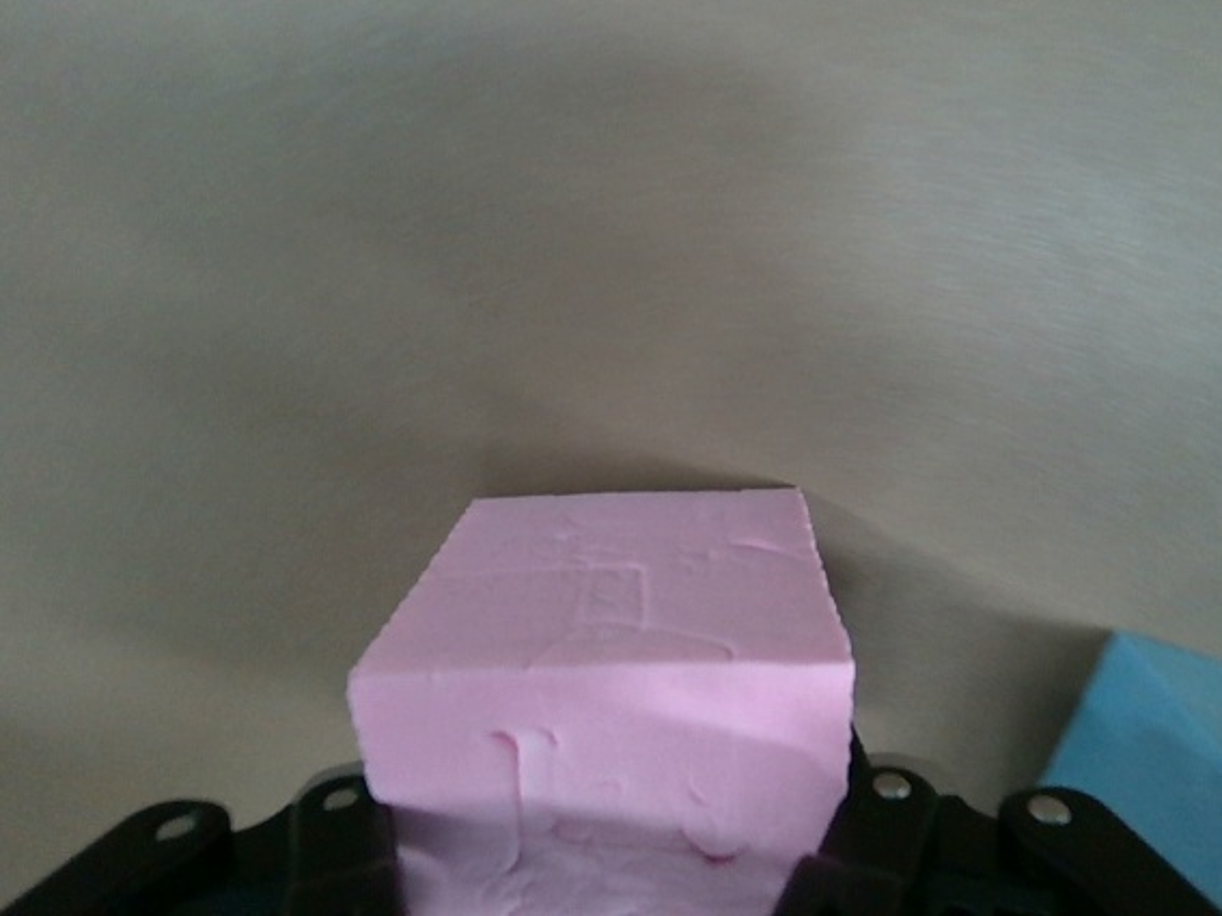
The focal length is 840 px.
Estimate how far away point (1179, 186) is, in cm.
13.9
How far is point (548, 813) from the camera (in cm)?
10.3
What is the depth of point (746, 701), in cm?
10.0
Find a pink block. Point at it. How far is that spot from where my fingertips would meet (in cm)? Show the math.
Where the fingertips would meet: at (640, 705), depth ≈ 16.4 cm
Pink block: at (600, 705), depth ≈ 10.0 cm
Ahead = object depth - fingertip depth = 10.0 - 16.4 = -6.4 cm
Right of the fingertips ≈ -0.1 cm
Down from the fingertips ≈ -2.3 cm
Total distance = sqrt(ahead^2 + right^2 + down^2) = sqrt((-6.4)^2 + (-0.1)^2 + (-2.3)^2) = 6.8 cm
